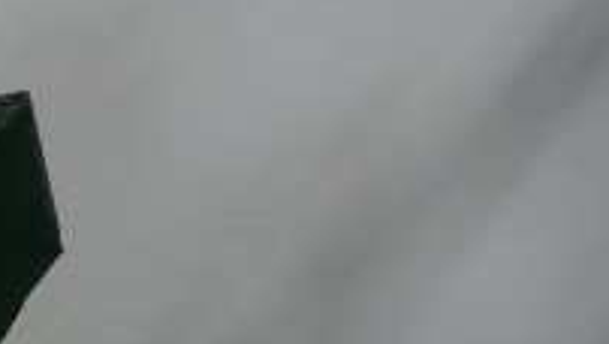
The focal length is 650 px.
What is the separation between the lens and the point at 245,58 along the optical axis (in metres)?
0.198

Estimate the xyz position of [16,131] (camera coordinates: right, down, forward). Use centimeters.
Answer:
(-3.6, -0.5, 8.3)

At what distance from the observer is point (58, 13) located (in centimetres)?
20.1

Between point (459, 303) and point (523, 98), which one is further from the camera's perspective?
point (523, 98)

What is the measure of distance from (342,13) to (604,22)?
85mm

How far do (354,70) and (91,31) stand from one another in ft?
0.263

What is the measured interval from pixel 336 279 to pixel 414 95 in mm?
61

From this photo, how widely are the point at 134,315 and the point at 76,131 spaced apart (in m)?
0.056

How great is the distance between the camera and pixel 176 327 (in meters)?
0.168

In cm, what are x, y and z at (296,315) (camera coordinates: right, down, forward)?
(-0.2, 3.8, 17.1)

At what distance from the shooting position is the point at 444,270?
17.7 cm

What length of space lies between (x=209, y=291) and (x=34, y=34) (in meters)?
0.095

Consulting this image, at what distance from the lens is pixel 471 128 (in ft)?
0.633

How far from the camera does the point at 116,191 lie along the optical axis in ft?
0.594

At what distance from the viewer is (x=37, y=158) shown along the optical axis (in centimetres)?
8.8

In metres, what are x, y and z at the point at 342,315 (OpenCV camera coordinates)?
(0.010, 0.038, 0.171)

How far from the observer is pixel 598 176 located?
7.43 inches

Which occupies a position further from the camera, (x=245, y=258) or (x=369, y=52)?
(x=369, y=52)

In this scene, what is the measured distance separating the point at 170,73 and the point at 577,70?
12.5 cm

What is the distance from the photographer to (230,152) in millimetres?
186
